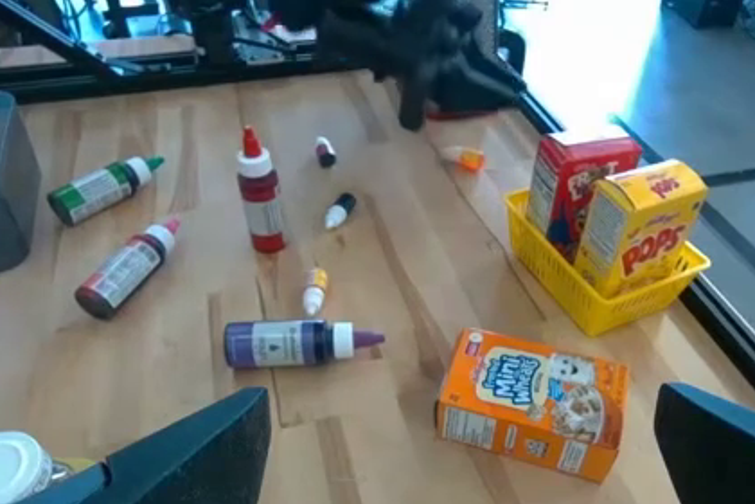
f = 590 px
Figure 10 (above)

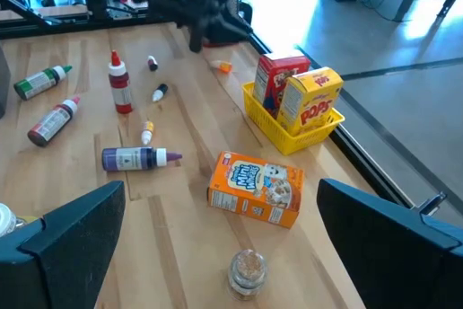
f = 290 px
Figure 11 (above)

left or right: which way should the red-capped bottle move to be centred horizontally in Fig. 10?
right
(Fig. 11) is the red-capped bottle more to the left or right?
left
